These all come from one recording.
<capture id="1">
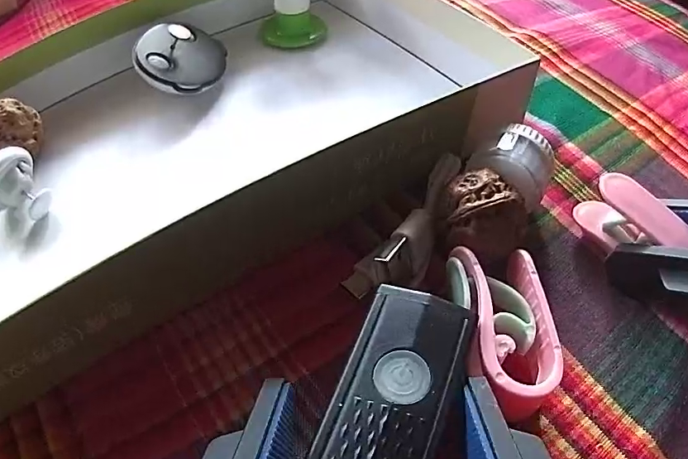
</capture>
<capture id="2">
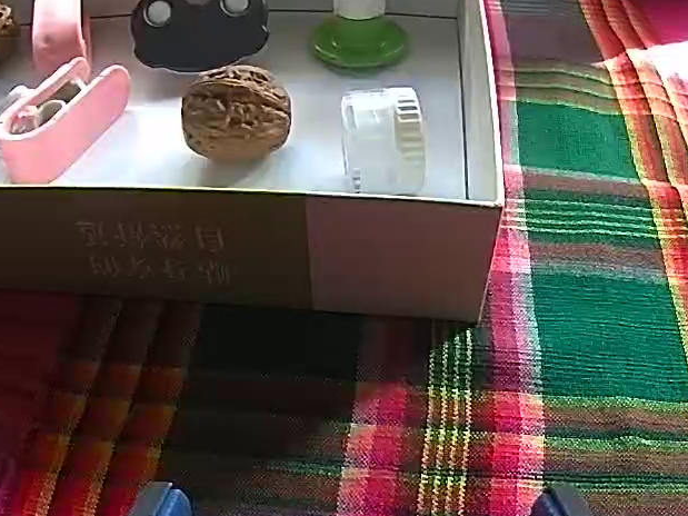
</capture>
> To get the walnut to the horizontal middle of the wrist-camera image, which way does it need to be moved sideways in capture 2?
right
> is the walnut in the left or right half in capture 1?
right
